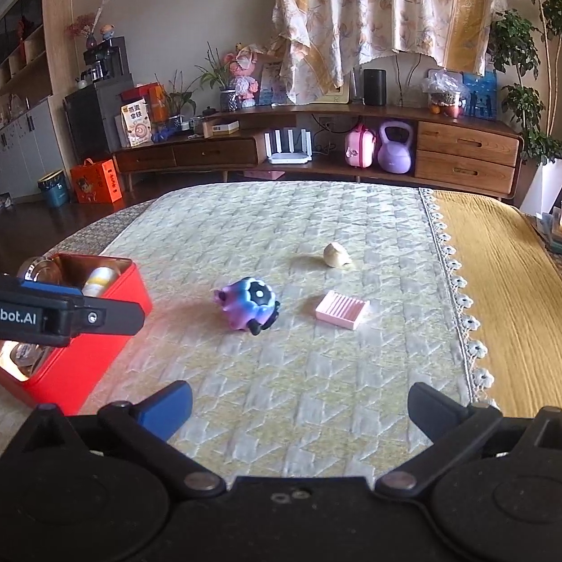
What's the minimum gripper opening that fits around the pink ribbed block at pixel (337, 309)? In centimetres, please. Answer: 4.4 centimetres
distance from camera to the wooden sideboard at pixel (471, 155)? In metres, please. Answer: 1.314 metres
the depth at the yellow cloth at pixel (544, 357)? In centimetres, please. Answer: 26.7 centimetres
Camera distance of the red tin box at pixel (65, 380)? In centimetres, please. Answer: 23.9 centimetres
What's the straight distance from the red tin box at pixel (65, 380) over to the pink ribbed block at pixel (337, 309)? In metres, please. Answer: 0.270 metres
